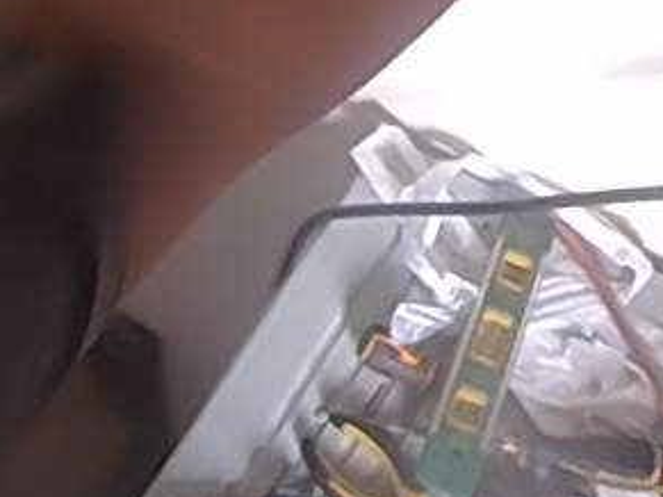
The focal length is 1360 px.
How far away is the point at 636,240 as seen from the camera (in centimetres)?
100.0

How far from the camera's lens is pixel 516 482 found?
0.892m

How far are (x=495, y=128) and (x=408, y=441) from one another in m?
0.250

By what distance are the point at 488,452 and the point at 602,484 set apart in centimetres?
7.7

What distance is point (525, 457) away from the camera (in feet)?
2.973

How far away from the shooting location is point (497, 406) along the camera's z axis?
0.917 m

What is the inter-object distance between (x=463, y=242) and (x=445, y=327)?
0.234 feet

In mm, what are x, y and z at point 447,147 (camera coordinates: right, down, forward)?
(88, -77, 1031)

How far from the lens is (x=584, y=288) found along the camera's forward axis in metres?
0.974

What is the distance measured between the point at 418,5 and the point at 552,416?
1.936 ft

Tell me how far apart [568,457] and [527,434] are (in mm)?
30

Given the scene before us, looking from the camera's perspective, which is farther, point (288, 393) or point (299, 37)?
point (288, 393)

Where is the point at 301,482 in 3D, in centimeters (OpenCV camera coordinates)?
(-2.0, 15.5, 90.7)

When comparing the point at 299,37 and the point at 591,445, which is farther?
the point at 591,445

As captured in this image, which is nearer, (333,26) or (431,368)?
(333,26)

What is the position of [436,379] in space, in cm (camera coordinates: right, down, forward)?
(7.1, 8.9, 93.1)

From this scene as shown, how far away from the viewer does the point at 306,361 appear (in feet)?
3.118

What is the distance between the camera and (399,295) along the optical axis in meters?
0.966

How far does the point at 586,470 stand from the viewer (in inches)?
35.51

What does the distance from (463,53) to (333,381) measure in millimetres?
258

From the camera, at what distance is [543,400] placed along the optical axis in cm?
93.2
